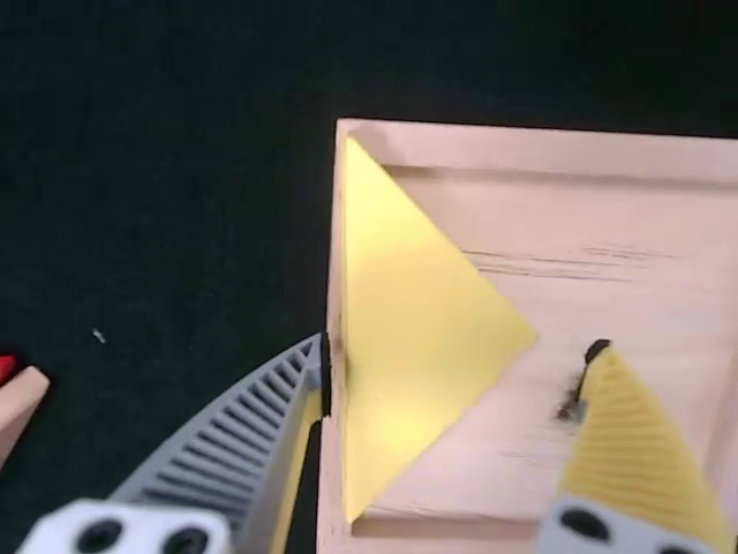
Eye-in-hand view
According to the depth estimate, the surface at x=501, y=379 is 14 cm from the camera.
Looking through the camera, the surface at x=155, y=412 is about 14 cm away.
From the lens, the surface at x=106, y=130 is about 12 cm away.
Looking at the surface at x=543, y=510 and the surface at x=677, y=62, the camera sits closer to the surface at x=677, y=62.
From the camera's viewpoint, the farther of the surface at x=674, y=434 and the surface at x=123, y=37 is the surface at x=123, y=37.
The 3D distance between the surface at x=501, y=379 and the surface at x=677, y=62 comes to 9 cm.
